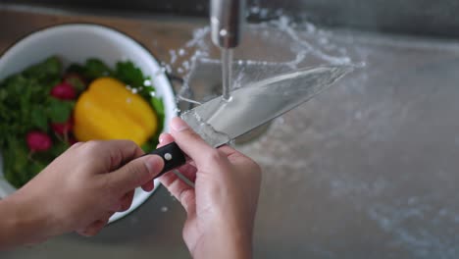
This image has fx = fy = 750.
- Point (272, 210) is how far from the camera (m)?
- 0.926 m.
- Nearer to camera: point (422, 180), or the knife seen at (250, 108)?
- The knife seen at (250, 108).
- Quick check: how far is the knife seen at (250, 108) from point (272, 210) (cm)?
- 16.7 cm.
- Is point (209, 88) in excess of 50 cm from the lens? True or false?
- True.
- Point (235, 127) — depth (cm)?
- 79.8 cm.
